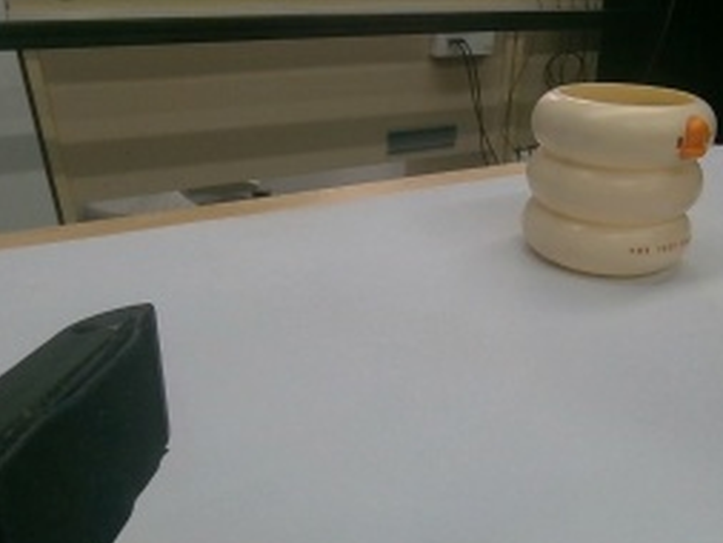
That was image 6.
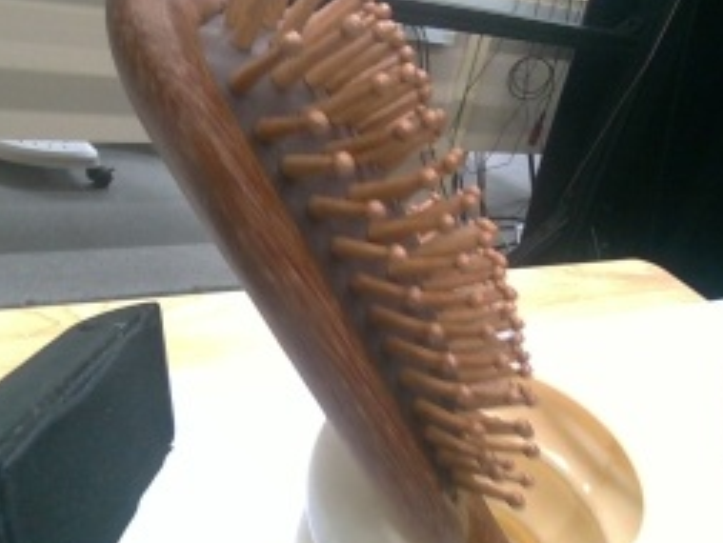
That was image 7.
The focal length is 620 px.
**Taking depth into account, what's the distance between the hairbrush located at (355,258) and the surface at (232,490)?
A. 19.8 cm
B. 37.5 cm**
A

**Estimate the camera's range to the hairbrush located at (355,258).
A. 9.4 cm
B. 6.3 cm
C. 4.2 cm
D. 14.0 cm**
A

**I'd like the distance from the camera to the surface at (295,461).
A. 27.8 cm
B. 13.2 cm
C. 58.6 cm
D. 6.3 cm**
A

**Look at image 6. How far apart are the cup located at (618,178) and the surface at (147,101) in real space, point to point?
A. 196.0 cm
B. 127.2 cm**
B

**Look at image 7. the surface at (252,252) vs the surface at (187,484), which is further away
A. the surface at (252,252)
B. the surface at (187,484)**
B

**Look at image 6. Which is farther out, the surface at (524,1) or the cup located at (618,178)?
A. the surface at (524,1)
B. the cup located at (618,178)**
A

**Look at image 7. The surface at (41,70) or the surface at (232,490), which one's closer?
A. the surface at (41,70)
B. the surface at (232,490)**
B

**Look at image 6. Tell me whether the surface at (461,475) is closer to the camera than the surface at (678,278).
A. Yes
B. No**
A

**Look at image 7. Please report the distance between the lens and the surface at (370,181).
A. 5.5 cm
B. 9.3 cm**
B

